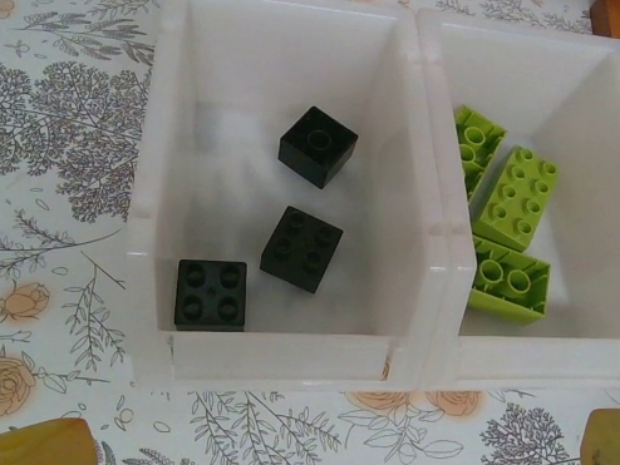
1. Scanning this photo from top to bottom, which of the green lego seen at (515,208) or the lime green brick seen at (481,137) do you reach last?
the green lego
2. Is the lime green brick seen at (481,137) neither left of the centre nor in the exact middle of the photo?
yes
3. To set a sponge in the opposite half of the image from the green lego seen at (515,208), should the robot put it in the left or right half?
left
